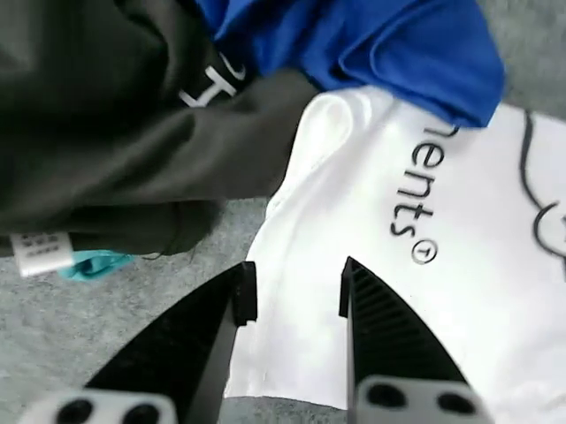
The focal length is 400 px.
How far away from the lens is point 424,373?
8.3 centimetres

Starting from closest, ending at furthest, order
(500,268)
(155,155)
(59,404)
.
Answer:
(59,404)
(155,155)
(500,268)

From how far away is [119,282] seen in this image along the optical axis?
0.192 metres

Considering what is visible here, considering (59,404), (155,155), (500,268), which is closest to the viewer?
(59,404)

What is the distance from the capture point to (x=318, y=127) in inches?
6.03

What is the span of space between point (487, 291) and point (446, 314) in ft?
0.069

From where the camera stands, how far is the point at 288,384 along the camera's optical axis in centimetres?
19.8

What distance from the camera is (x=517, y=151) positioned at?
0.540ft

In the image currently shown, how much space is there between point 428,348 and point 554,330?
0.439ft

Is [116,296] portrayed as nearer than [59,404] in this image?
No

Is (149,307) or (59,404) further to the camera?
(149,307)

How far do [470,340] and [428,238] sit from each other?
5.5 centimetres

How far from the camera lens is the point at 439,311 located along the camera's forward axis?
7.35 inches

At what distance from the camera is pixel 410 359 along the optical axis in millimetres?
87

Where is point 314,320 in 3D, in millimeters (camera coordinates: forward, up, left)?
(187, -52, -20)

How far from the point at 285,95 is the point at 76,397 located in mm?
110

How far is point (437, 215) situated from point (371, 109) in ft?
0.189

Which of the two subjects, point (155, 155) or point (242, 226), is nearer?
point (155, 155)

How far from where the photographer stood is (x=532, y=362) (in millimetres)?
189

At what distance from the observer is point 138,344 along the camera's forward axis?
0.299 feet

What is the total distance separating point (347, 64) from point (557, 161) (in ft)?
0.319

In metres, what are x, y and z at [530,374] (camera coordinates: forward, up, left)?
(0.191, -0.079, -0.123)

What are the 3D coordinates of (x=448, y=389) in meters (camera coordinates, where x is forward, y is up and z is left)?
(0.078, -0.035, -0.034)
